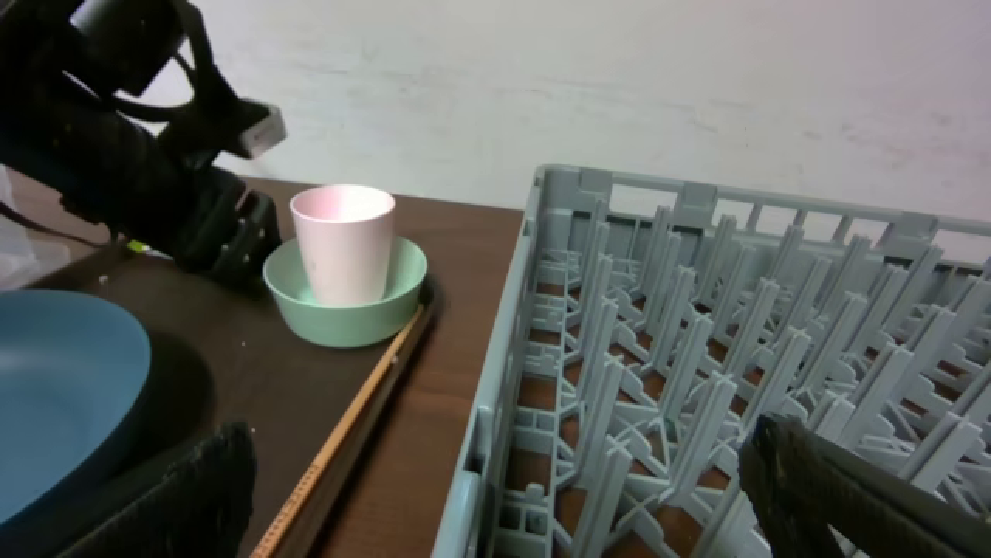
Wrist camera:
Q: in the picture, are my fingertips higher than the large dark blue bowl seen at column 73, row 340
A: No.
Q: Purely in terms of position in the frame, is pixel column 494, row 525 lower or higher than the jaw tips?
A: Pixel column 494, row 525 is lower in the frame.
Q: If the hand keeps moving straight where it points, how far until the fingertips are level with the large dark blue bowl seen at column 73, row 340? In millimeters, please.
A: 196 millimeters or so.
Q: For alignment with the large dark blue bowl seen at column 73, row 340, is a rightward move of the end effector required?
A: no
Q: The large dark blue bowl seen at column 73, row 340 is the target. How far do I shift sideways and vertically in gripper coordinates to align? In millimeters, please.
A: It's 266 millimeters left and 96 millimeters down in the gripper's frame.
